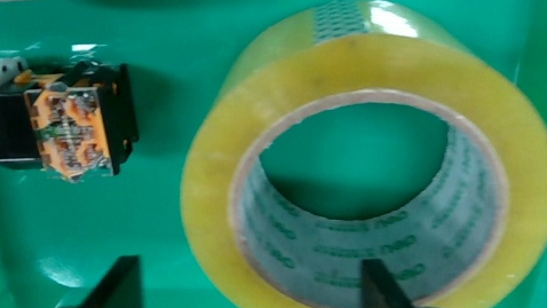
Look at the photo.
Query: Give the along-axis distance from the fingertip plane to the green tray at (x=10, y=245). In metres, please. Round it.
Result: 0.04 m in the pointing direction.
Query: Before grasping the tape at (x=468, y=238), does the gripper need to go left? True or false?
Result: False.
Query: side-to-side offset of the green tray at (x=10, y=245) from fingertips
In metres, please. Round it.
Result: Probably 0.11 m to the left.
